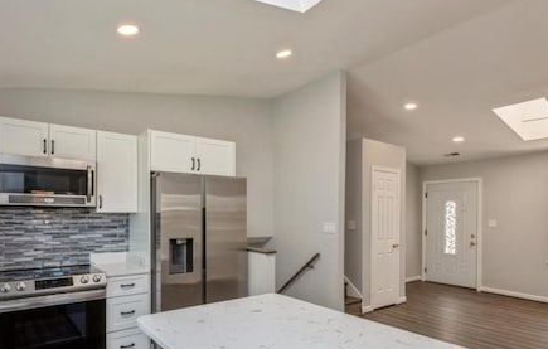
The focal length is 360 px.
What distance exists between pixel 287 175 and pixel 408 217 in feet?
12.9

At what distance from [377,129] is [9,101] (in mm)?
4668

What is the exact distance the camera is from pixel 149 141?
3242 millimetres

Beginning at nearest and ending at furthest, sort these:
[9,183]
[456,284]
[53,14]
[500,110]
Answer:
[53,14] < [9,183] < [500,110] < [456,284]

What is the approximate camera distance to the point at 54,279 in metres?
2.46

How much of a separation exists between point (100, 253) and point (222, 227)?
124 centimetres

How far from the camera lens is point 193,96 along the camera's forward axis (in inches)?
162

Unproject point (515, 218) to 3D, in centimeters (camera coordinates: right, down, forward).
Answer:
(407, 79, 650)

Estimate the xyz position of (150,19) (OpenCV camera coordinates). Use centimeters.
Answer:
(-79, -97, 227)

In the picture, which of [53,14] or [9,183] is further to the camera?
[9,183]

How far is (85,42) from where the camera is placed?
2409 millimetres

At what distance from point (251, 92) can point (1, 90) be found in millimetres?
2502

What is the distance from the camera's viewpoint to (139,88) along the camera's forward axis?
359 cm

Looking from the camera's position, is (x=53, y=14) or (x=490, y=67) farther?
(x=490, y=67)

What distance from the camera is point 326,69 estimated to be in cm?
383

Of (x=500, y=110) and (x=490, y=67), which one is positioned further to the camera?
(x=500, y=110)

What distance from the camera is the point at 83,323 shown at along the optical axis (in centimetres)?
257

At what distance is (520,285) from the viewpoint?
20.8ft

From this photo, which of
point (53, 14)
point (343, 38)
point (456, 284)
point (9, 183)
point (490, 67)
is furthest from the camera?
point (456, 284)

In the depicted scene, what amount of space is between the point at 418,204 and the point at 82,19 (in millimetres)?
7066

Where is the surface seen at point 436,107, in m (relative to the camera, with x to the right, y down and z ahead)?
(2.00, -0.81, 4.80)

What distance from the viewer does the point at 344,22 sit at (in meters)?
2.82

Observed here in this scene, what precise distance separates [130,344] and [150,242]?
89 centimetres
